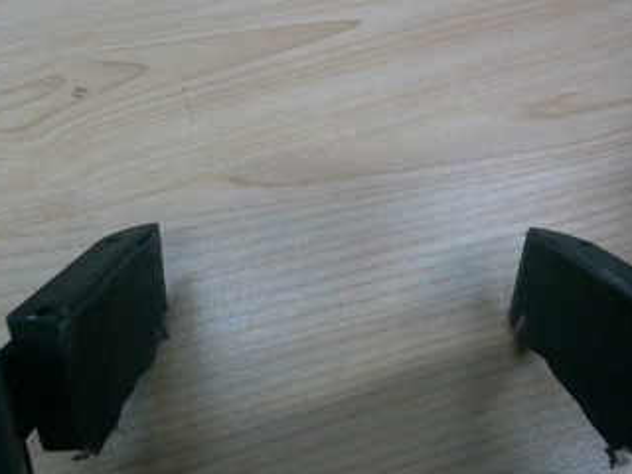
1. Is it pixel (x=384, y=129) or pixel (x=550, y=275) that's farther from the camera?
pixel (x=384, y=129)
2. Is it pixel (x=461, y=72) or pixel (x=340, y=346) that's farther from the camera?
pixel (x=461, y=72)
3. Is it pixel (x=453, y=160) or pixel (x=222, y=390) that's farther from the camera?
pixel (x=453, y=160)
4. In the actual world, pixel (x=453, y=160) is how far from pixel (x=384, y=129) in metres?
0.028 m
5. Give me the range from the camera to pixel (x=463, y=64). Report lengths in metres.
0.173 m
6. Pixel (x=222, y=390) is how far from pixel (x=461, y=72) in metres?
0.148 m
7. How far is pixel (x=550, y=275) away from pixel (x=340, y=346) in metres?
0.064 m
